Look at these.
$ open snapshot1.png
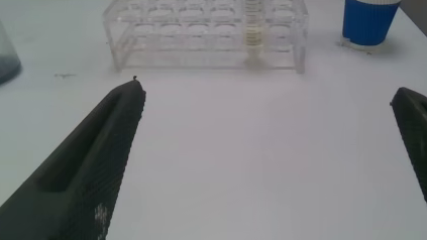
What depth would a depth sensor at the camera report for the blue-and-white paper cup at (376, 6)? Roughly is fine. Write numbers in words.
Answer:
fifteen inches
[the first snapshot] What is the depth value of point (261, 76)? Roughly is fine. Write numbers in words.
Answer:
sixteen inches
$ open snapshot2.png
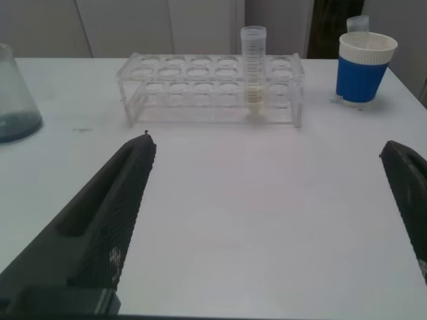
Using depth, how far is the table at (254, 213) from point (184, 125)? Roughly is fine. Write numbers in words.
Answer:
seven inches
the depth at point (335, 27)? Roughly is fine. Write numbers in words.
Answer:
one hundred three inches
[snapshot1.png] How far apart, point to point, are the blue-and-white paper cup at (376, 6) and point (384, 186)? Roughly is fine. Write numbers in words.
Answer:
nine inches
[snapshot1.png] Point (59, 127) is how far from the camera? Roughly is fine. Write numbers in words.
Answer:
fourteen inches
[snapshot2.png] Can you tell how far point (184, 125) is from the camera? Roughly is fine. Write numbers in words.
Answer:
seventeen inches
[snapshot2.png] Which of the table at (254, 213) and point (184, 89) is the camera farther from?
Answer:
point (184, 89)
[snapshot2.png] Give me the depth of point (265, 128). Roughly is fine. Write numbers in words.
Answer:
sixteen inches
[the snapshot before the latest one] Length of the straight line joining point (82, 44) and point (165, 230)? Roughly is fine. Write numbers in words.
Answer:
thirteen inches
